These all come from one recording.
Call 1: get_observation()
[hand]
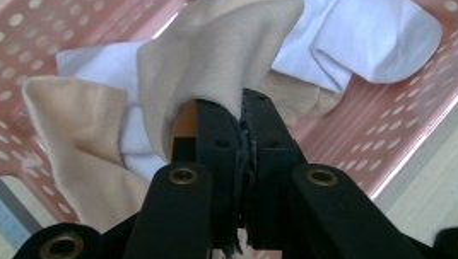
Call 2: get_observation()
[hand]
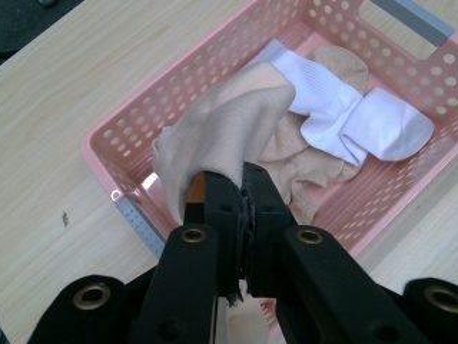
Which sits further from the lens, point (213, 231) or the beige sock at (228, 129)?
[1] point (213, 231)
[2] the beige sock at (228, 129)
2
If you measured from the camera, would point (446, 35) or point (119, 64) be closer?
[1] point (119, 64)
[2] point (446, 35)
2
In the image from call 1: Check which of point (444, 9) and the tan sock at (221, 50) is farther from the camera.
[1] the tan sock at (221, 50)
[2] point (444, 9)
2
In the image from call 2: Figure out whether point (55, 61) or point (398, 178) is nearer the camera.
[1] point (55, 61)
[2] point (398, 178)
2
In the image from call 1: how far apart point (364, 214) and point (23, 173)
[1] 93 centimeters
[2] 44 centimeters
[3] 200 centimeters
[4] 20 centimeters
4
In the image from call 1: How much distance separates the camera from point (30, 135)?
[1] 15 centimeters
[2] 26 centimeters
2
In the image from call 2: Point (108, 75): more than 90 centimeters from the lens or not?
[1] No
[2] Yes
1
